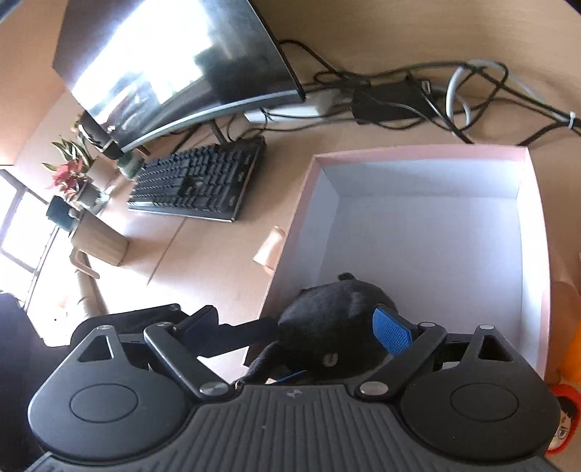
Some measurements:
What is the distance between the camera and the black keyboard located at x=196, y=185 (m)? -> 0.414 m
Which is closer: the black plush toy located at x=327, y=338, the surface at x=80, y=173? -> The black plush toy located at x=327, y=338
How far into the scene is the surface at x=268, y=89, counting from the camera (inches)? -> 11.1 in
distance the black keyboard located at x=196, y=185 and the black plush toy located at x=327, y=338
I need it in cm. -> 34.6 cm
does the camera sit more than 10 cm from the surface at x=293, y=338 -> Yes
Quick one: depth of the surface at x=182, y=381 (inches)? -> 2.3 in
